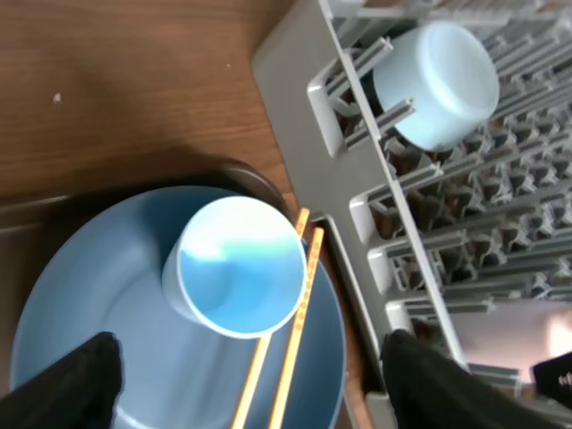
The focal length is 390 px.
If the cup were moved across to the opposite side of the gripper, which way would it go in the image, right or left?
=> left
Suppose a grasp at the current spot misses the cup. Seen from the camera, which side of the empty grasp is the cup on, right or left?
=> right
